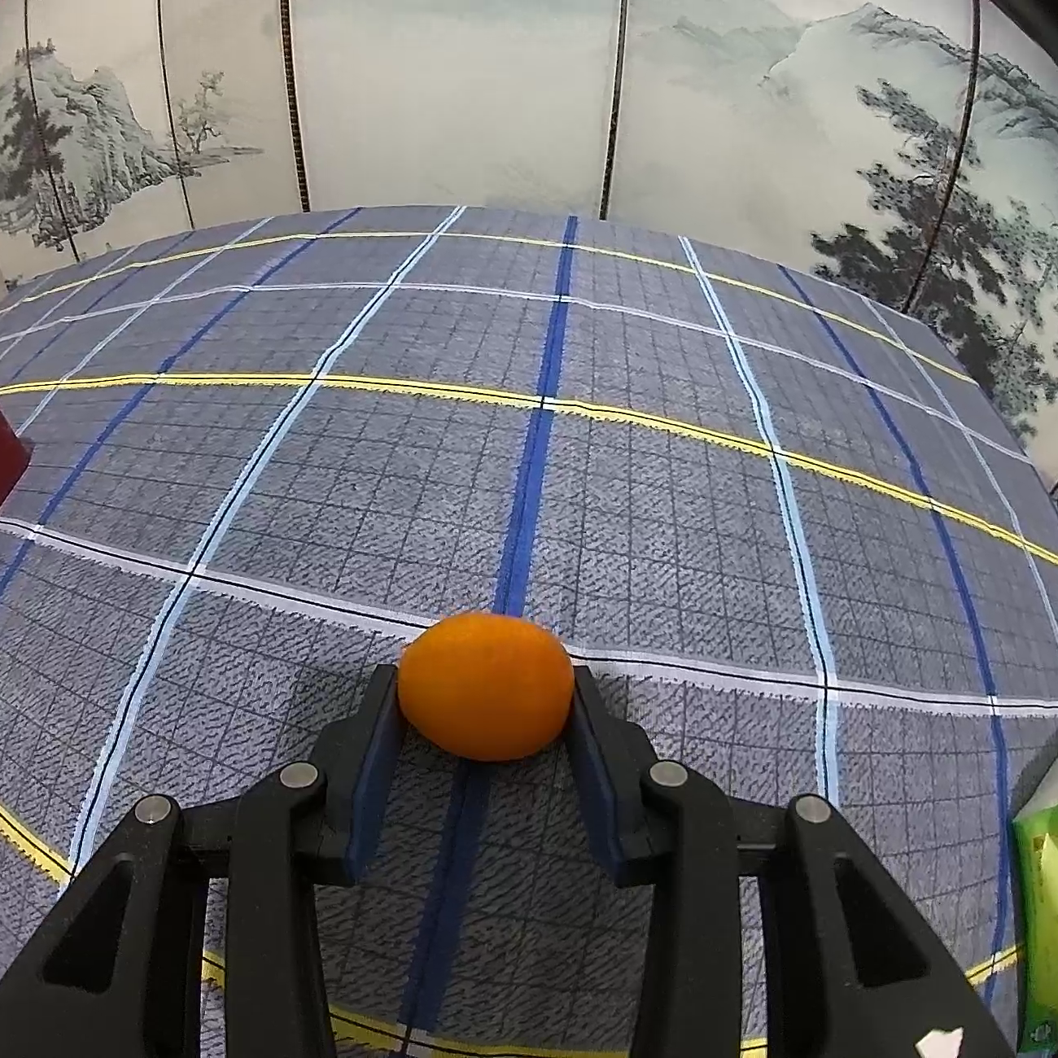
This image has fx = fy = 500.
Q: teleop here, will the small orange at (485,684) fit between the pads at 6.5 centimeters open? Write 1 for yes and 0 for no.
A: 1
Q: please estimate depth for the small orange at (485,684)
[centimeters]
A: around 9.7 centimeters
